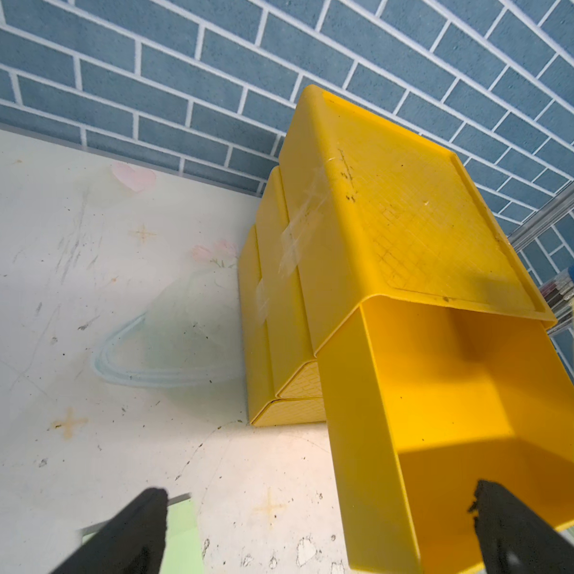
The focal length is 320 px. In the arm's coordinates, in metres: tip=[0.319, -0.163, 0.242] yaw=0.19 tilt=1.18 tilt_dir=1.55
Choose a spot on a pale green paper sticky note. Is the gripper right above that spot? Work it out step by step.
Pale green paper sticky note: at (182, 543)
Going straight down, the gripper lands at: (186, 544)
Offset right in the picture ≈ -0.003 m
Offset up in the picture ≈ 0.001 m
Picture right, in the arm's axes = (cos(yaw), sin(yaw)) = (cos(0.19), sin(0.19)) = (0.982, 0.189)
Picture up, in the arm's axes = (-sin(yaw), cos(yaw)) = (-0.189, 0.982)
Move = offset right × picture right + offset up × picture up = -0.003 × (0.982, 0.189) + 0.001 × (-0.189, 0.982) = (-0.003, 0.000) m
New position = tip + move = (0.319, -0.163) + (-0.003, 0.000) = (0.316, -0.163) m
Length of the move = √((-0.003)² + 0.000²) = 0.003 m
Lined up (within 0.02 m)? 0.003 < 0.02, so yes
